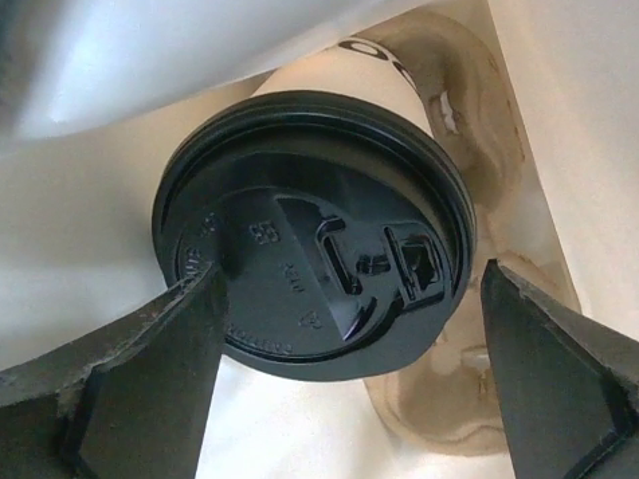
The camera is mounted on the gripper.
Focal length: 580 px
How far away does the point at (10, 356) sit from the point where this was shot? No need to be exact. 9in
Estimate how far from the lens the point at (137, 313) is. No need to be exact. 4in
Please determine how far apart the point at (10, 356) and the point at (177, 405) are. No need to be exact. 6in
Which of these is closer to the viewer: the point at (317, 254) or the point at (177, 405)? The point at (177, 405)
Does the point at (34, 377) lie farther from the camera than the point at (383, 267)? Nope
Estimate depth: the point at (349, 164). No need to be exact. 5in
